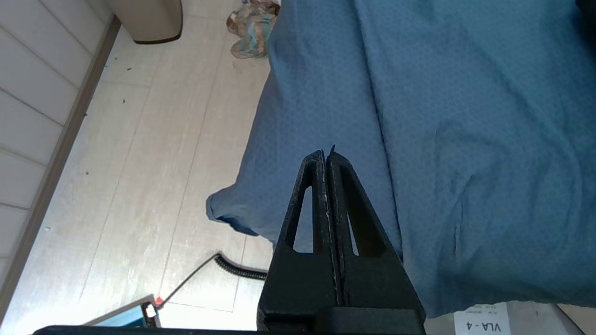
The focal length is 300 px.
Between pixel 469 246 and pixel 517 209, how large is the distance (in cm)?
6.1

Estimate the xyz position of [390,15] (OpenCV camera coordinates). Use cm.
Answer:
(8.9, -15.2, 29.2)

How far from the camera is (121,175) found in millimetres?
899

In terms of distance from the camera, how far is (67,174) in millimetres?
893

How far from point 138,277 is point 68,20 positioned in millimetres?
760

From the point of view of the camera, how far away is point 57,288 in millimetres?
818

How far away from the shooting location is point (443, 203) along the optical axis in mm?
301

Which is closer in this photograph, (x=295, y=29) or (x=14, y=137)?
(x=295, y=29)

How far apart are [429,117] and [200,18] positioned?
101.2cm

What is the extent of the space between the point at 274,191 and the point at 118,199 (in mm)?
745

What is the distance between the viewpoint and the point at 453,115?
29.2 centimetres

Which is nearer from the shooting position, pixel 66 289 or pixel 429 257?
pixel 429 257

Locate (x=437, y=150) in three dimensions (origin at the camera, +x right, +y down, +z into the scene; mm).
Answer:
(134, -21, 291)

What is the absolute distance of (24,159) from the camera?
84.9cm

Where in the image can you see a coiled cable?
(237,267)

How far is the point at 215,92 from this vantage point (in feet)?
3.187

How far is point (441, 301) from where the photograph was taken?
0.431 m
